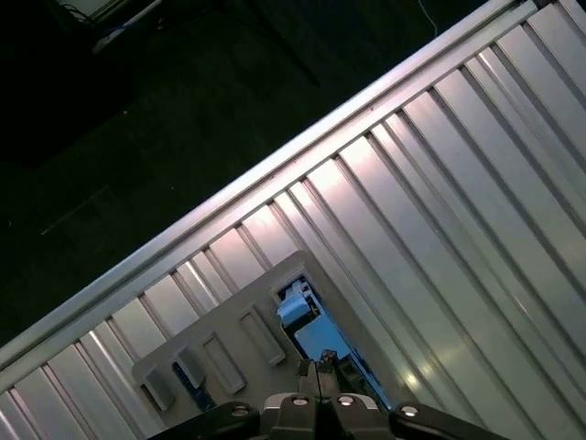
Tell me how far into the scene the disk at x=300, y=315 sits, measured from the camera. Give it in inches.

around 7.9 inches

What's the straight distance from the disk at x=300, y=315 over to point x=261, y=103 (inches)?

around 42.2 inches

Please report the distance between the lens and point x=305, y=16. Give it in inches.

around 47.2 inches

What's the camera's distance to point x=519, y=39 (inches)?

around 14.4 inches

What's the as-the-crow-flies distance from point x=519, y=39 to point x=305, y=16 (inches)?

around 39.0 inches

Determine whether point x=261, y=103 is located at a distance greater than 20 inches from the camera.

yes

How far into the scene is point x=507, y=405, counting from the camera (inches)?

around 13.9 inches

Depth comparison between point x=86, y=260 and point x=312, y=219: which is farther?

point x=86, y=260

